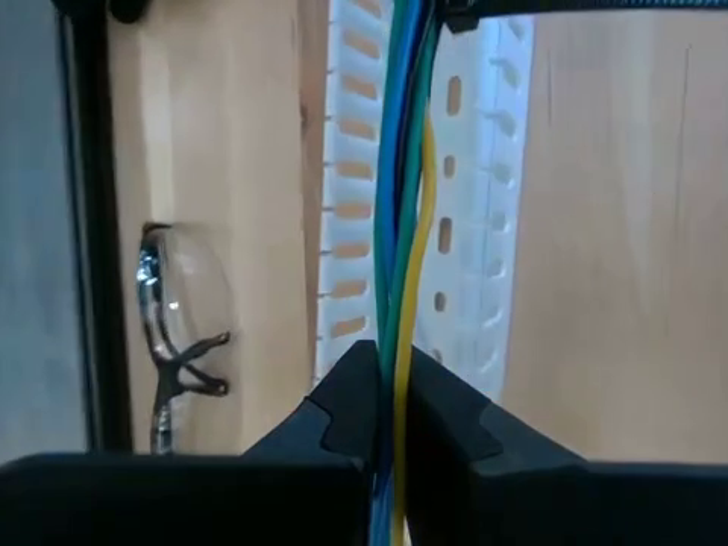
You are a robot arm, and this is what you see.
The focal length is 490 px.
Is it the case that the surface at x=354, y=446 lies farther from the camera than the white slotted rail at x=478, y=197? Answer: no
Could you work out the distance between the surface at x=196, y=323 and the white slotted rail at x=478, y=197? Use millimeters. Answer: 165 mm
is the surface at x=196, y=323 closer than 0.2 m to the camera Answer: no
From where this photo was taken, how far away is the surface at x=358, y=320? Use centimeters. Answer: 17.7 cm
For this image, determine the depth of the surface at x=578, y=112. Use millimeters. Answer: 159 mm
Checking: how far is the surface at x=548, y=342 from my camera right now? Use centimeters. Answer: 17.0 cm
